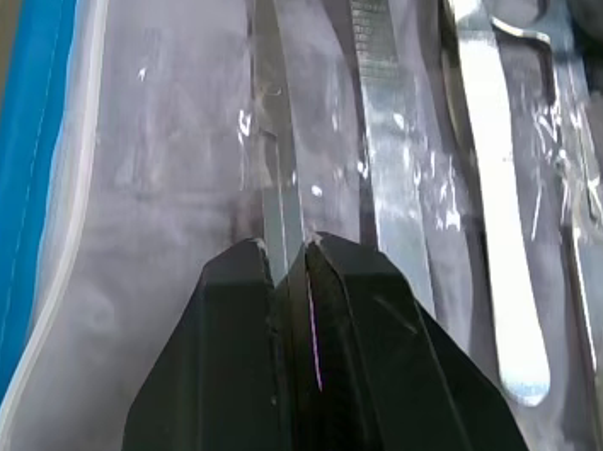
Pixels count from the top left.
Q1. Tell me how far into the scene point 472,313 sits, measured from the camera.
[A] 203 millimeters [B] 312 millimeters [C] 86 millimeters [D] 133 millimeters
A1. [D]

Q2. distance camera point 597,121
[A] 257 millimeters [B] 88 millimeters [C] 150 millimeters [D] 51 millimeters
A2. [C]

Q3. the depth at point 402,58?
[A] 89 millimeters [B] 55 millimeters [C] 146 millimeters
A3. [C]

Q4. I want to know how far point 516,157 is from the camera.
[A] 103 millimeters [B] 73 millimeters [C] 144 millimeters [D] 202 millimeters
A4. [C]

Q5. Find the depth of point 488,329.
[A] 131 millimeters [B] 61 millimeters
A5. [A]

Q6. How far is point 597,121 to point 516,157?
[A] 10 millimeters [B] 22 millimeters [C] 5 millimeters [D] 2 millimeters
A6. [B]

